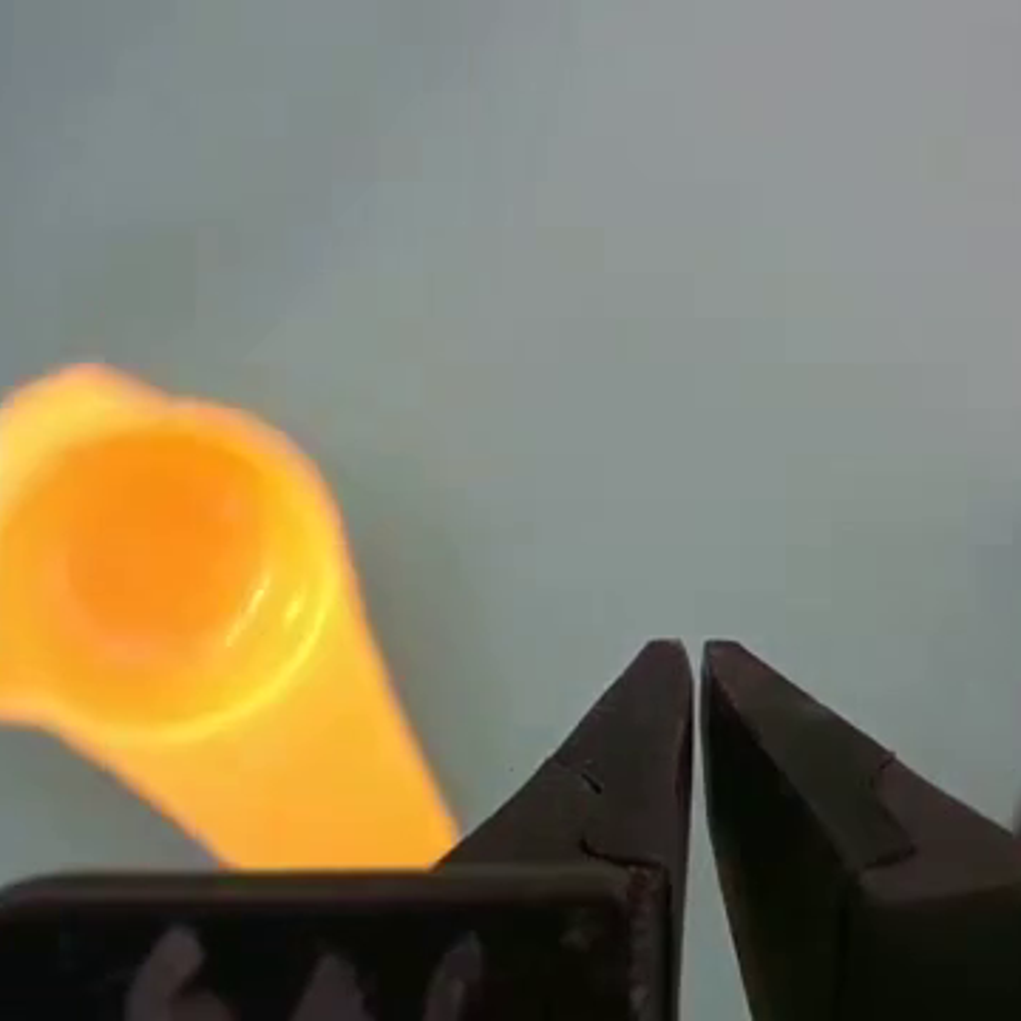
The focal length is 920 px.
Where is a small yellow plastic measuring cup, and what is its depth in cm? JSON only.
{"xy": [171, 642], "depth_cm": 15.8}
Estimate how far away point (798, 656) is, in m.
0.247
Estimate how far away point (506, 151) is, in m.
0.195
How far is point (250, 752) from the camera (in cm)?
16.5
